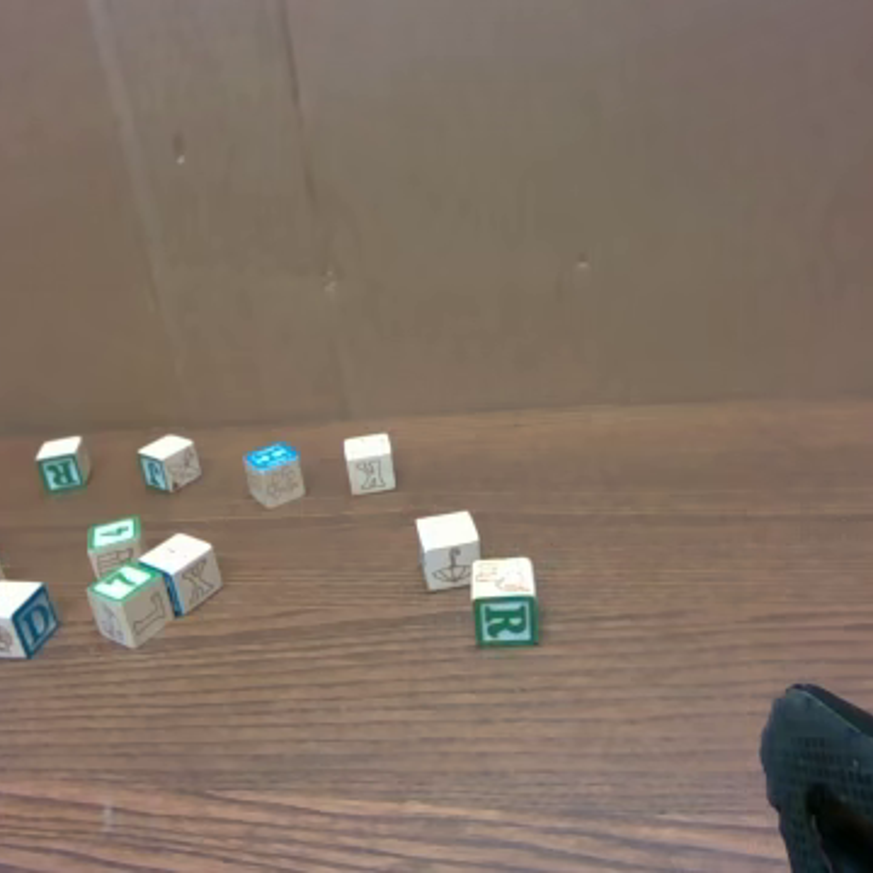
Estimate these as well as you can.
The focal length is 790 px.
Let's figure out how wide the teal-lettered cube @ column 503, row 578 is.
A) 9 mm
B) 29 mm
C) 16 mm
B
